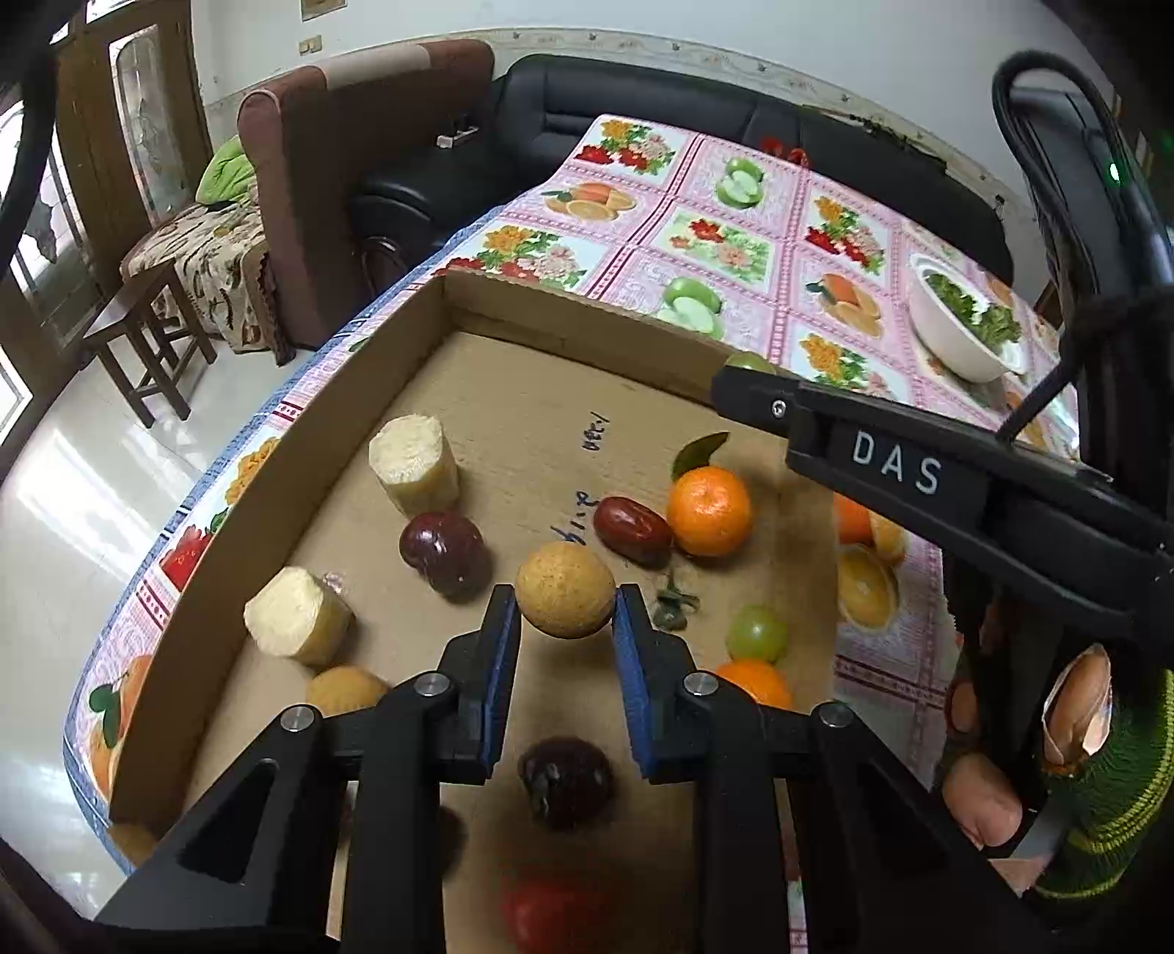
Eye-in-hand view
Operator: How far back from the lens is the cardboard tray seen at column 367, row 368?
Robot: 186 mm.
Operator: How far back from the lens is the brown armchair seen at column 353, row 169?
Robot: 933 mm.
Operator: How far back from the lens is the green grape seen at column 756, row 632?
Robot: 144 mm.
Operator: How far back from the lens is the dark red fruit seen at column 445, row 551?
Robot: 144 mm.
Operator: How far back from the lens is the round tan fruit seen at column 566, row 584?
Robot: 110 mm.
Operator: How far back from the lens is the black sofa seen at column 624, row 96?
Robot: 1003 mm.
